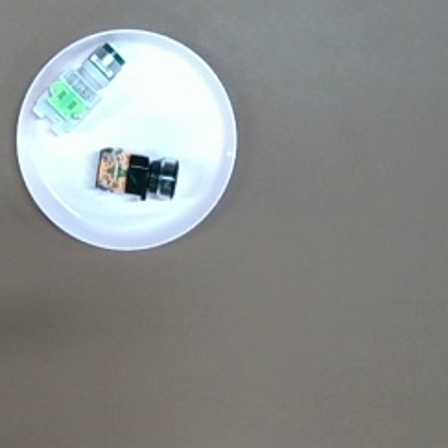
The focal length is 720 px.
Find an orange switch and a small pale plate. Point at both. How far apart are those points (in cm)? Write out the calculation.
Orange switch: at (137, 174), depth ≈ 59.1 cm
Small pale plate: at (176, 102), depth ≈ 60.8 cm
Gap in the image plane ≈ 7.0 cm
Depth gap = 60.8 - 59.1 = 1.7 cm
Straight-line distance = √(gap in the image plane² + depth gap²) = √(7.0² + 1.7²) = 7.2 cm
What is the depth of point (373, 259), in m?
0.628
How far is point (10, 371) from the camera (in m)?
0.645
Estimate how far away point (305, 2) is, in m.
0.597
